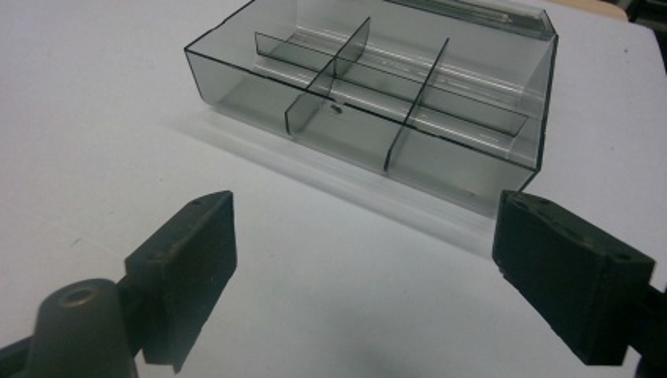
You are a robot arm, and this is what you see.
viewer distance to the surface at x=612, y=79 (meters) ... 0.257
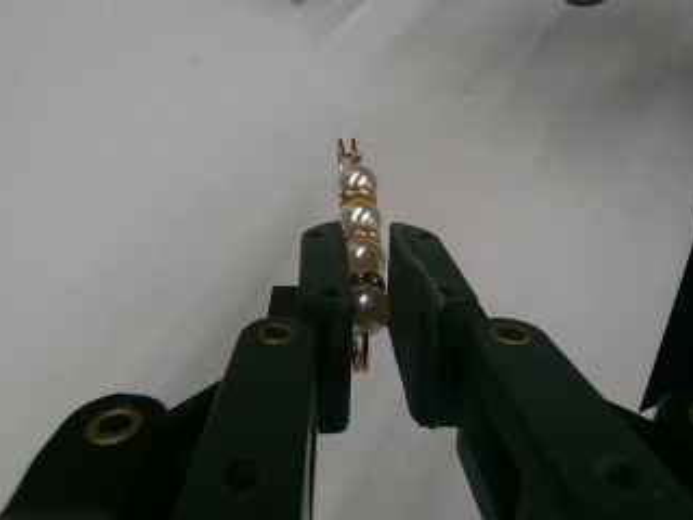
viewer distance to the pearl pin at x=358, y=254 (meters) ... 0.097
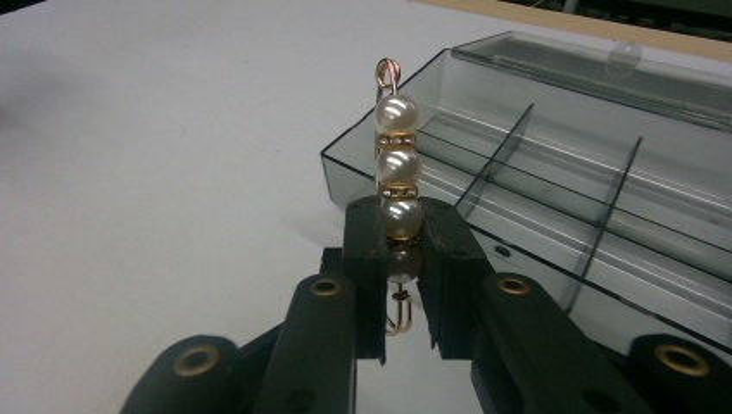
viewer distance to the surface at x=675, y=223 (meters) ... 0.189
